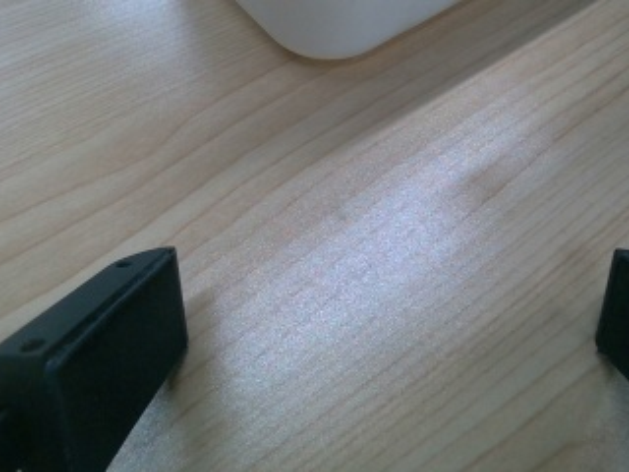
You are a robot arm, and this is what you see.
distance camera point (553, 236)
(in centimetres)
10.3 centimeters
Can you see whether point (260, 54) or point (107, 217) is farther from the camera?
point (260, 54)
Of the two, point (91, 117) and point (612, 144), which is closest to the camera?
point (612, 144)
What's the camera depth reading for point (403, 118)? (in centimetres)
12.4 centimeters
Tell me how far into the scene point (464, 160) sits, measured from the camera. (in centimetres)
11.5 centimeters
